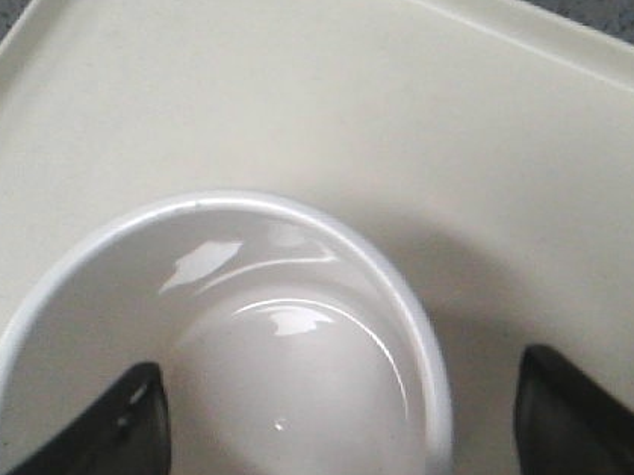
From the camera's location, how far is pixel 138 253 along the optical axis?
17.4 centimetres

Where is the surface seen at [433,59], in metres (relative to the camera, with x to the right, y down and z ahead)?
(0.040, -0.061, 0.254)

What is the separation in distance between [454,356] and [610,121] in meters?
0.09

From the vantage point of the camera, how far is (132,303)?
0.19 metres

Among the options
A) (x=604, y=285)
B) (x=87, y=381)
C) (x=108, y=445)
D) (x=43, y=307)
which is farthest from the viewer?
(x=604, y=285)

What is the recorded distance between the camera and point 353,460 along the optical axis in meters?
0.23

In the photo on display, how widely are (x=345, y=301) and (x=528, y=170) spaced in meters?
0.07

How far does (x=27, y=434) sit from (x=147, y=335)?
4.7 centimetres

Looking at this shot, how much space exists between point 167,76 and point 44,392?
0.439 ft

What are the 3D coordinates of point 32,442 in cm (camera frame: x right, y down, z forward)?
(-6.2, 4.5, 16.8)

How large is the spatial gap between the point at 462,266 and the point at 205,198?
10.4 centimetres

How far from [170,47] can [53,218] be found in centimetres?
7.4

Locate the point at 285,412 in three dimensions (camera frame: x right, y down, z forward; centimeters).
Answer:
(-1.0, 5.4, 23.2)

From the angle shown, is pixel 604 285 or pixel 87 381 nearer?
pixel 87 381

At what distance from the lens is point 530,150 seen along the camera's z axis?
0.24 meters

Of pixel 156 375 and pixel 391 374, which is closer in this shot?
pixel 156 375

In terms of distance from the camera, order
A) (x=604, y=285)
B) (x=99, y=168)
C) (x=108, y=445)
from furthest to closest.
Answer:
1. (x=99, y=168)
2. (x=604, y=285)
3. (x=108, y=445)

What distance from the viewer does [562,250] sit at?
0.23m

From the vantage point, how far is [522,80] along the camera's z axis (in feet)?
0.81

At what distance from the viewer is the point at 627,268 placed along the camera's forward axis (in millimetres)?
228

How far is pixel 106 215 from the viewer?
258mm

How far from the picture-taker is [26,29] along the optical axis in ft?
0.89

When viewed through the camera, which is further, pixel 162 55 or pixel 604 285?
pixel 162 55
